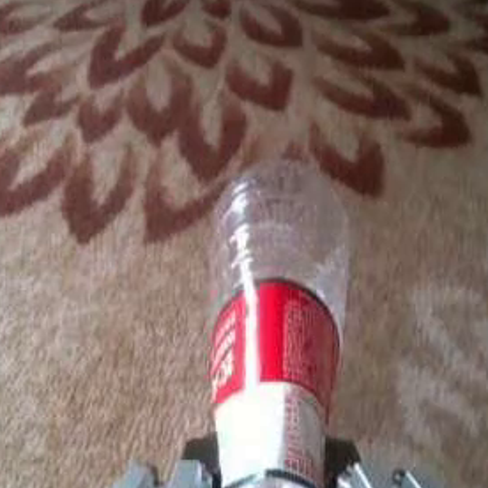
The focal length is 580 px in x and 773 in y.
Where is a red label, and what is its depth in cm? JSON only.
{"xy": [273, 333], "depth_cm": 18.8}
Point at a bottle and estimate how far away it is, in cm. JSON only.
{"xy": [280, 244], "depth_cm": 21.2}
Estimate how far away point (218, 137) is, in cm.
39.5
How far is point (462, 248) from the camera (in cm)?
33.1
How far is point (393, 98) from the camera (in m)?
0.415
